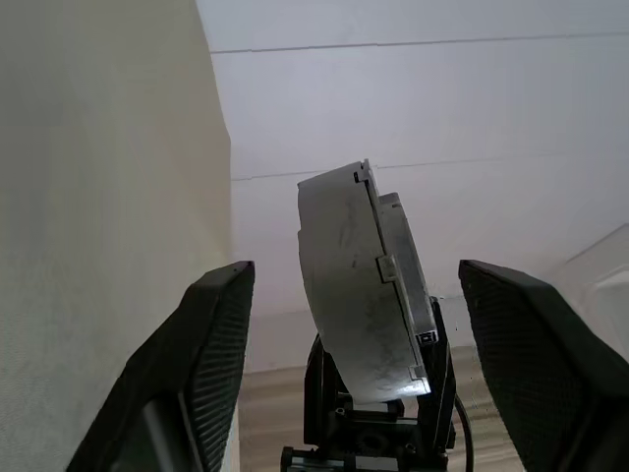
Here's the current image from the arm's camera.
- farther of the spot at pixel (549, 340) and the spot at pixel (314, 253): the spot at pixel (314, 253)
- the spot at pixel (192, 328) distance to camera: 69 mm
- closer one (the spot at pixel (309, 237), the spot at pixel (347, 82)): the spot at pixel (309, 237)
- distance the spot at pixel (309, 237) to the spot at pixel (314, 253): 5 mm
